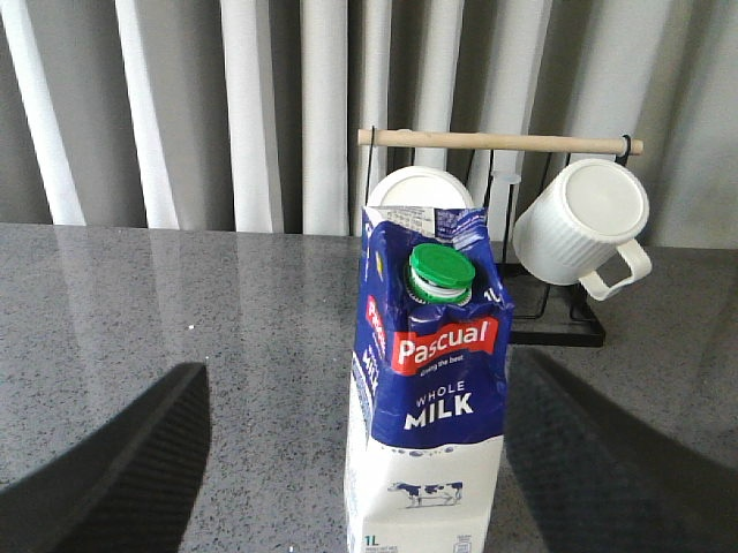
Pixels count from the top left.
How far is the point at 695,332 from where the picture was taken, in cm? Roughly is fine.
Roughly 56 centimeters from the viewpoint.

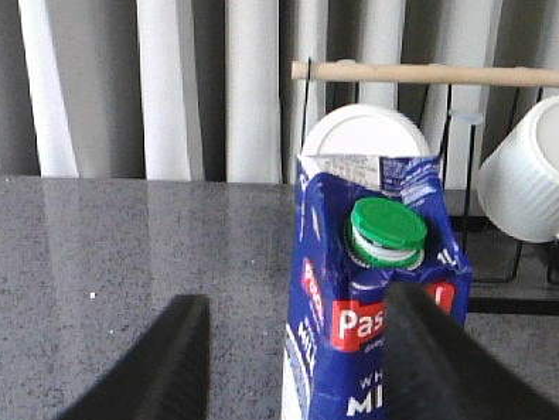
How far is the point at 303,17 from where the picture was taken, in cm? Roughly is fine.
Roughly 61 centimeters from the viewpoint.

